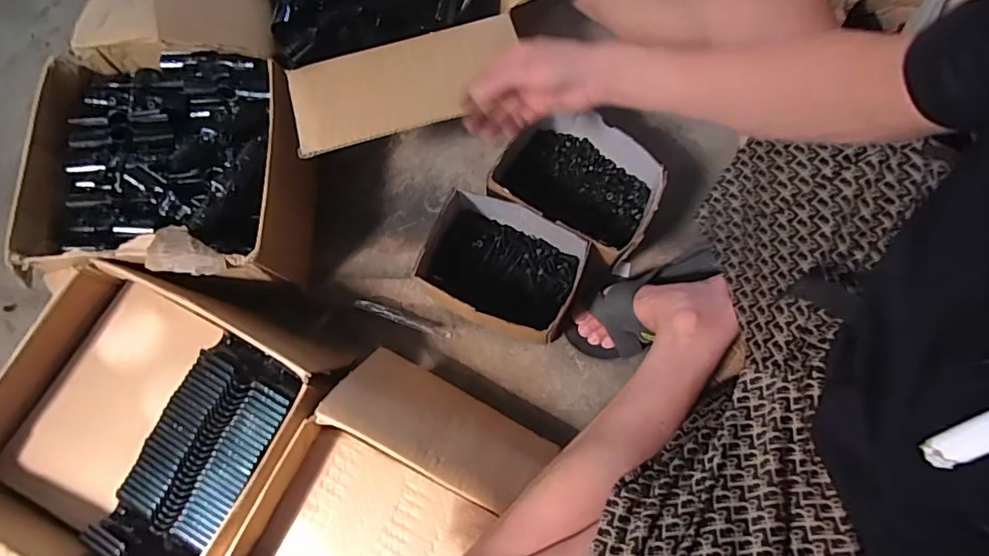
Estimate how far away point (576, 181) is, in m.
0.683
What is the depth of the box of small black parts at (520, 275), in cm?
70.1
